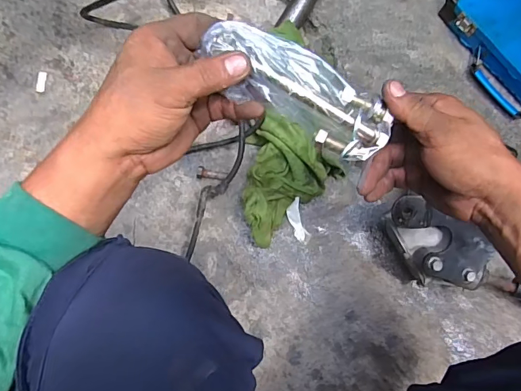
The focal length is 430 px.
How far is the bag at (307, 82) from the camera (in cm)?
32.9
